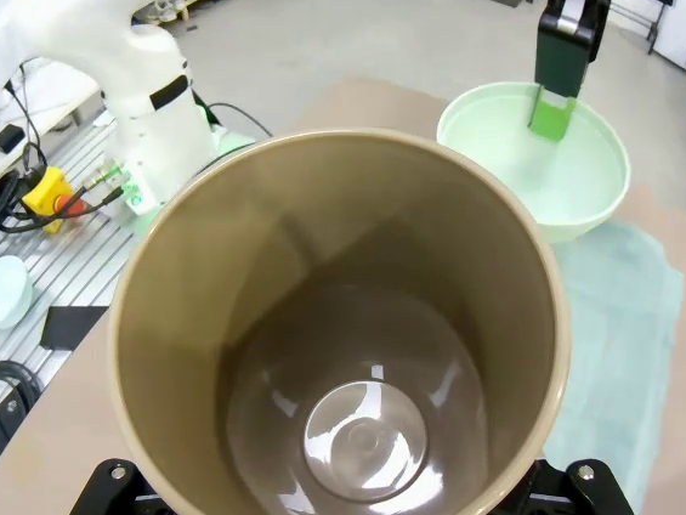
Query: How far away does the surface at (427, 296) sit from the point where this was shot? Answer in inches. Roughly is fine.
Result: 6 inches, roughly.
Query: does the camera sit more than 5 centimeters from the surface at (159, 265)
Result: Yes
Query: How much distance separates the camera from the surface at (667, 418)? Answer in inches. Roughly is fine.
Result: I'd say 11 inches.
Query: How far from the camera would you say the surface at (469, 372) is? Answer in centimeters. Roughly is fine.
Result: I'd say 13 centimeters.
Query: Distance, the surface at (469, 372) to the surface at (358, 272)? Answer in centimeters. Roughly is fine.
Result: It comes to 5 centimeters.
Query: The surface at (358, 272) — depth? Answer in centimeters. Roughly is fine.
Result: Looks like 14 centimeters.
